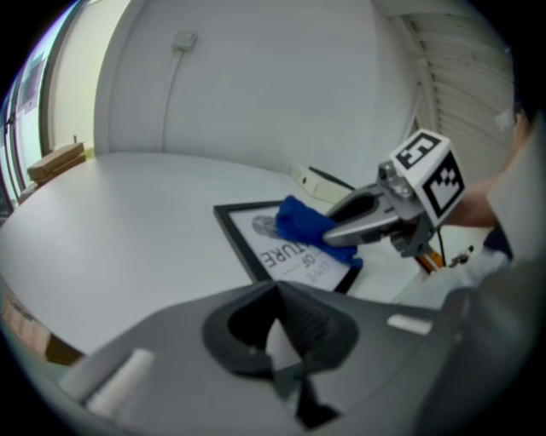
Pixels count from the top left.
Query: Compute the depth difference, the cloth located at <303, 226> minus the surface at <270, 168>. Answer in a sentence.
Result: That's about -47.3 cm.
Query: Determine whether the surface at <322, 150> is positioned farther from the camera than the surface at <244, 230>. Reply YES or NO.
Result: YES
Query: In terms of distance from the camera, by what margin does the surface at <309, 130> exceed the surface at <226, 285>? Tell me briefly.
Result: Roughly 48.7 cm farther from the camera.
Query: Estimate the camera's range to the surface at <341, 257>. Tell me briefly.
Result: Approximately 16.9 cm.
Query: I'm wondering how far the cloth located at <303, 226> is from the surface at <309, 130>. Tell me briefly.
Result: approx 65.5 cm
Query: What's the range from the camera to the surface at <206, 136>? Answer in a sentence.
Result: It's roughly 46.8 cm from the lens.
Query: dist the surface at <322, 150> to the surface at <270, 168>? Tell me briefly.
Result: roughly 34.3 cm
